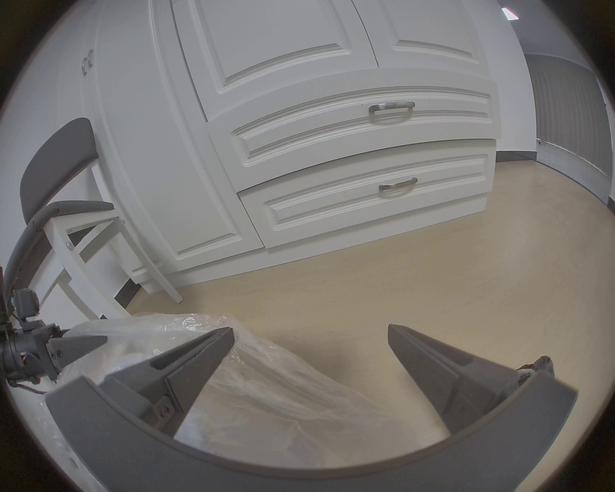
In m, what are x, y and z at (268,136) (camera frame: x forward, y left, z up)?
(0.309, 0.082, 0.233)

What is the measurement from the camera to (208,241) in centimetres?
47.6

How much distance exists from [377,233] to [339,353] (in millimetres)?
348

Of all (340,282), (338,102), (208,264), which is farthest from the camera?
(208,264)

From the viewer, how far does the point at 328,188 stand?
1.289ft

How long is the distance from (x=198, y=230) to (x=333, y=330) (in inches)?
18.21

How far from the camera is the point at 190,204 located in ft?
1.314

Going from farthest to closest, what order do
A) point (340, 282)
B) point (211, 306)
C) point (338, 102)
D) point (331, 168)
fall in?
point (211, 306)
point (340, 282)
point (331, 168)
point (338, 102)

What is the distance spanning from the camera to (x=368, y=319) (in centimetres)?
30.9

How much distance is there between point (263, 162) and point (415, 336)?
38.8 cm

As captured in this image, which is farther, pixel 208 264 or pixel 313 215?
pixel 208 264

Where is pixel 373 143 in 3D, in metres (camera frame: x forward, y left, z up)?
(0.316, -0.146, 0.225)

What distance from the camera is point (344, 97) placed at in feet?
0.867

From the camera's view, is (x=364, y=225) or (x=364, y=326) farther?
(x=364, y=225)

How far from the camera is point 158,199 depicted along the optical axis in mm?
381

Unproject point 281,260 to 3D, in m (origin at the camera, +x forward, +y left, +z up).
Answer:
(0.532, 0.085, -0.047)

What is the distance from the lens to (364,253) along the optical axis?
1.520 feet

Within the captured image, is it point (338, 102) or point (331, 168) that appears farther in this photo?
point (331, 168)

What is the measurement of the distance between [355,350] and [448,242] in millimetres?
388

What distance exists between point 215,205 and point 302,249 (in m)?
0.280

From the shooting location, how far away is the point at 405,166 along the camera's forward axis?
351 millimetres

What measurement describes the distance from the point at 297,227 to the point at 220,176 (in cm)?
24.0

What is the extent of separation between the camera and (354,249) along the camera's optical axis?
0.494m
